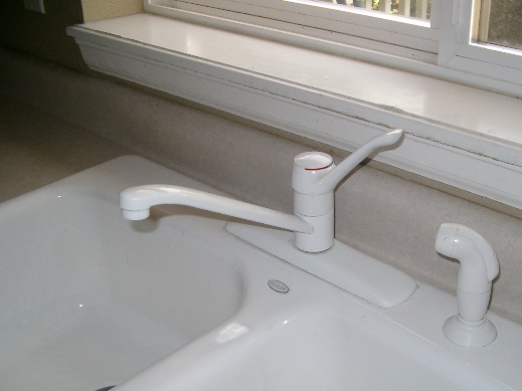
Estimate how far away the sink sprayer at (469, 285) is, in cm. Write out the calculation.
Edge pixels: (463, 225), (475, 347)
True span ≈ 10.9 cm
Apparent span = √((475 - 463)² + (347 - 225)²) = 123 px
Focal length ≈ 690 px
Distance = focal length × true span / apparent span = 690 × 10.9 / 123 = 61.1 cm
